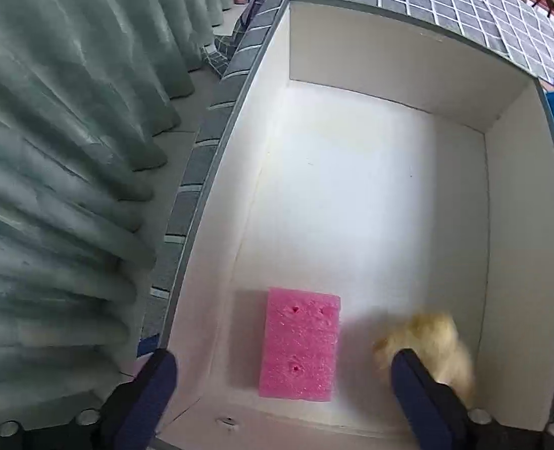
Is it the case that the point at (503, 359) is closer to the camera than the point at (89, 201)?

yep

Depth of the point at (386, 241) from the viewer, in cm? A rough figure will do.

22 cm

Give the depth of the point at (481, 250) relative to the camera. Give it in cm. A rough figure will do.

21 cm

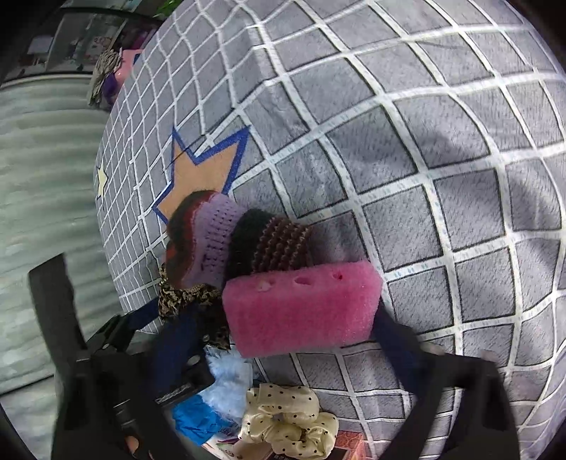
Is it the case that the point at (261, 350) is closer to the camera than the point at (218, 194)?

yep

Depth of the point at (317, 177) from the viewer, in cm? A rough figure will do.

11 cm

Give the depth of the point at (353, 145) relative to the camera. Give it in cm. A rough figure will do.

10 cm

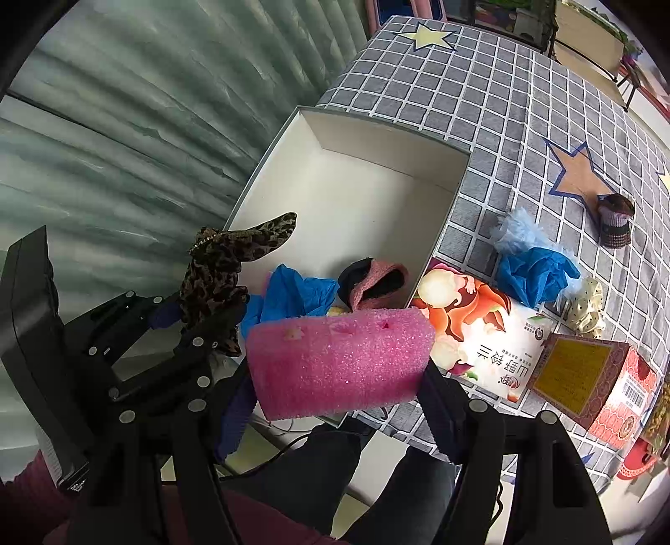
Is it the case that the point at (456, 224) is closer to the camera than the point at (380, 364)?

nope

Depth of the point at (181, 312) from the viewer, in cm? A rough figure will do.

16 cm

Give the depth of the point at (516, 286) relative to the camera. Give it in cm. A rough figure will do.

19 cm

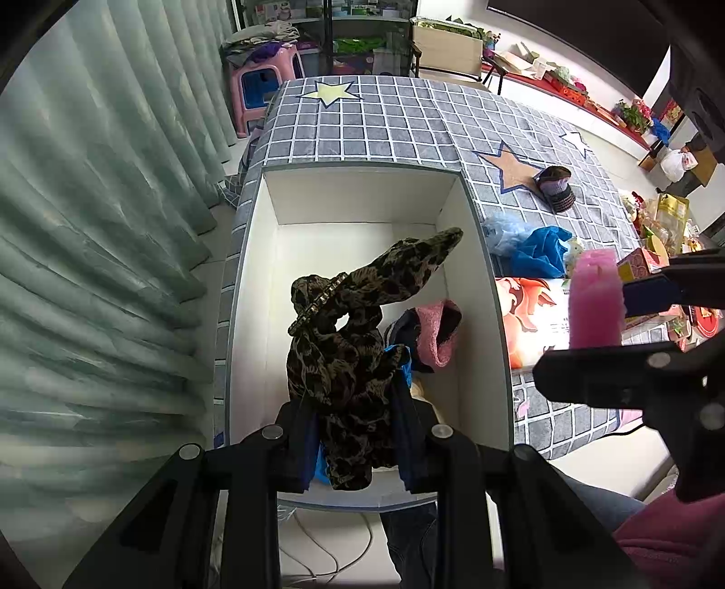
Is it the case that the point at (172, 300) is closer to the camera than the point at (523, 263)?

nope

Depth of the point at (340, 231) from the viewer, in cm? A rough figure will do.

32 cm

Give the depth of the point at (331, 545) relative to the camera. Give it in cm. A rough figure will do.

62 cm

